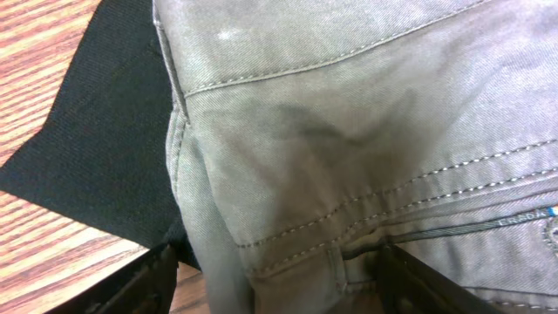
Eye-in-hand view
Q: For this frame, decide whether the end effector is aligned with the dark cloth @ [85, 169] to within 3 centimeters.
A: no
